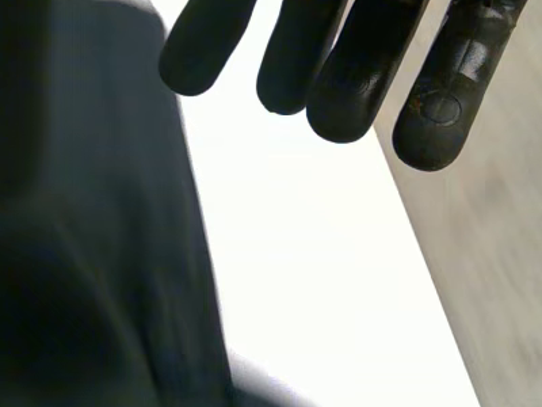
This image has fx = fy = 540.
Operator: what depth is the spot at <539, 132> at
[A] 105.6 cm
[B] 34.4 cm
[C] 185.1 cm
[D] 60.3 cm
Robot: [D]
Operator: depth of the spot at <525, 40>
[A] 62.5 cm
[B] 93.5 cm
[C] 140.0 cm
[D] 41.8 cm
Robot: [A]
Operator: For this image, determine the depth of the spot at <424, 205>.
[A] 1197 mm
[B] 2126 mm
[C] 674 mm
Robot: [C]
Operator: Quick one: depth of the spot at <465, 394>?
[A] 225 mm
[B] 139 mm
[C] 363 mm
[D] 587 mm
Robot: [D]
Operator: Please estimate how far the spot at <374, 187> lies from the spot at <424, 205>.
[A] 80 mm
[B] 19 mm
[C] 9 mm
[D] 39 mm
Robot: [A]
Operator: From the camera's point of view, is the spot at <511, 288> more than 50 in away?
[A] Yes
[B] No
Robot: [B]
